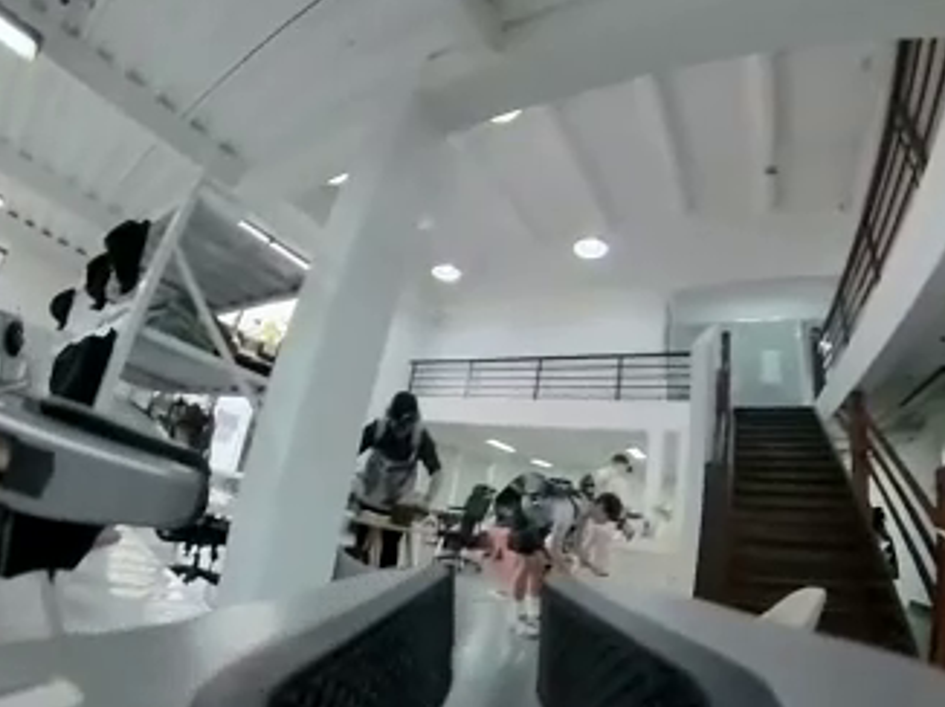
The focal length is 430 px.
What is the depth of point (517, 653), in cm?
254.2
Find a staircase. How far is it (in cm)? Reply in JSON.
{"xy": [801, 494], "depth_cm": 341.3}
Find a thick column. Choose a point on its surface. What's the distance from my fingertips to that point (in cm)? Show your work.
Where the fingertips would meet: at (484, 561), depth ≈ 10.7 cm
Thick column: at (331, 383), depth ≈ 122.0 cm
Forward = object depth − fingertip depth = 122.0 − 10.7 = 111.3 cm
Right of the fingertips ≈ -52.0 cm
Down from the fingertips ≈ 2.6 cm
Straight-line distance = √(forward² + right² + down²) = √(111.3² + (-52.0)² + 2.6²) = 122.9 cm
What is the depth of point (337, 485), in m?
1.215
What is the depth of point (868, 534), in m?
2.690
